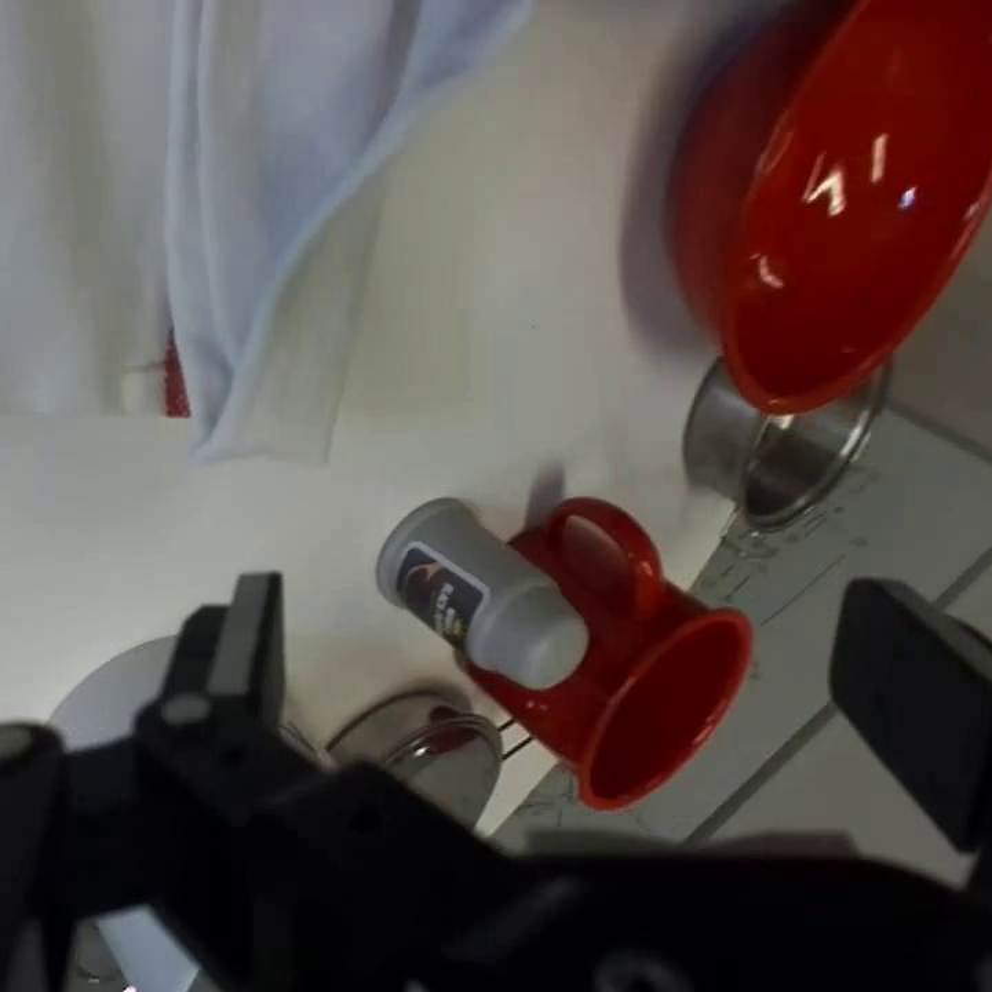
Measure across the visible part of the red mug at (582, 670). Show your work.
Real size ≈ 7.6 cm
Edges: (529, 732), (663, 578)
Apparent size = sqrt((663 - 529)^2 + (732 - 578)^2) = 204 px
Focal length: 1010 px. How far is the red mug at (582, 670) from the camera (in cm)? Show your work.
Distance = focal length * real size / apparent size = 1010 * 7.6 / 204 = 37.6 cm
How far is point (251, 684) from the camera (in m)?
0.123
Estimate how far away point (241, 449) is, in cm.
29.9
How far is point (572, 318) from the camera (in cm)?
37.1
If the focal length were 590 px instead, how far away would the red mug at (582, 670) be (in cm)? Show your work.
Distance = focal length * real size / apparent size = 590 * 7.6 / 204 = 22.0 cm
